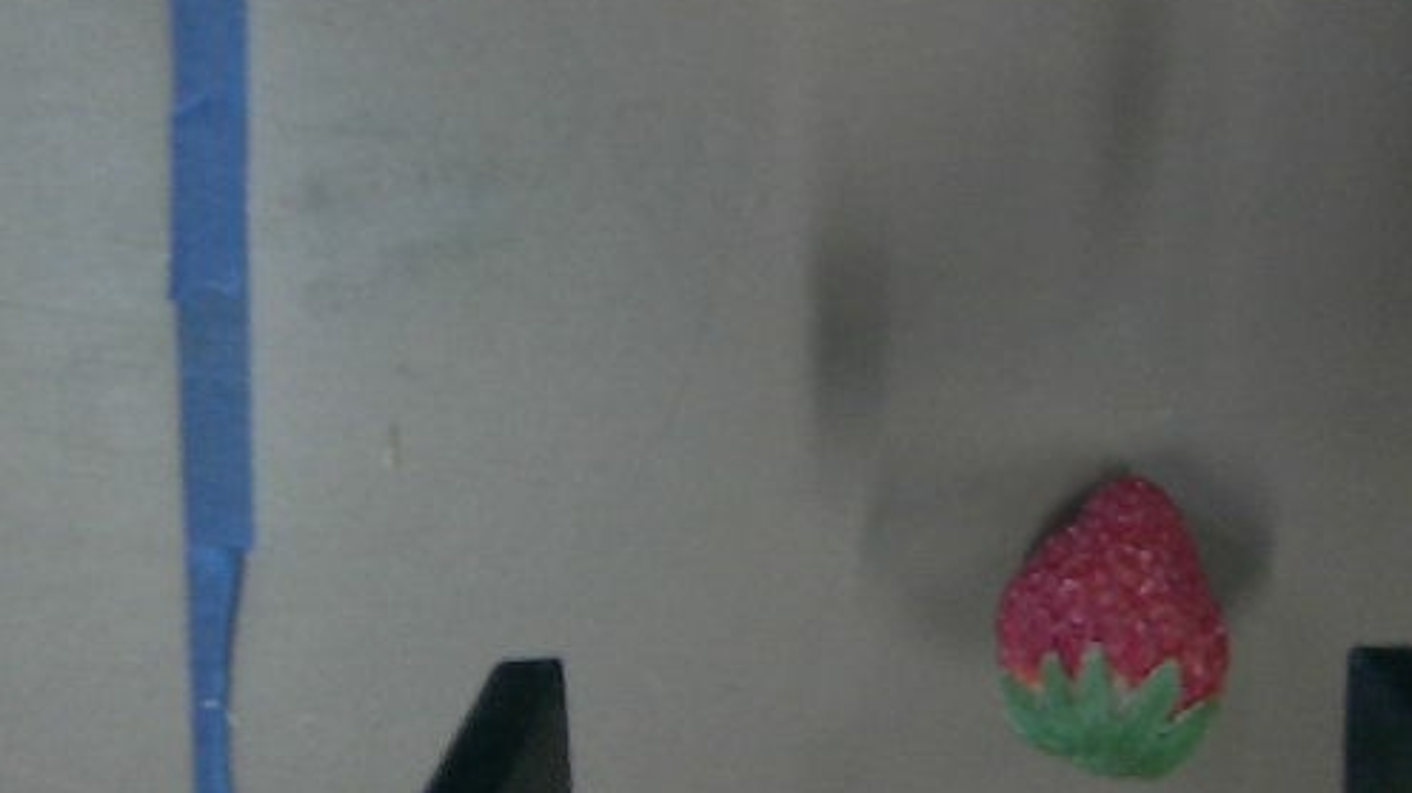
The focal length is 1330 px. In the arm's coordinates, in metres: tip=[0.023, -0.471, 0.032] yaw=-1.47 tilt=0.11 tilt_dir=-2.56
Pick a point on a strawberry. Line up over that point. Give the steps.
Strawberry: pixel (1113, 651)
Going straight down, the gripper lands at: (917, 542)
Error right in the image ~ 0.024 m
Error up in the image ~ -0.004 m
Image right, in the arm's axes = (cos(yaw), sin(yaw)) = (cos(-1.47), sin(-1.47)) = (0.101, -0.995)
Image up, in the arm's axes = (-sin(yaw), cos(yaw)) = (0.995, 0.101)
Move = error right * image right + error up * image up = 0.024 * (0.101, -0.995) + (-0.004) * (0.995, 0.101) = (-0.002, -0.024) m
Goal = tip + move = (0.023, -0.471) + (-0.002, -0.024) = (0.021, -0.495) m
Distance to move = sqrt((-0.002)**2 + (-0.024)**2) = 0.024 m
Lined up already (within 0.02 m)? 0.024 >= 0.02, so no
